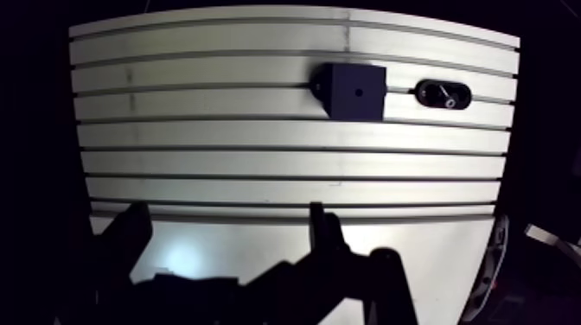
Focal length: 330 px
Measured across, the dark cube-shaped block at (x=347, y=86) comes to 77mm.
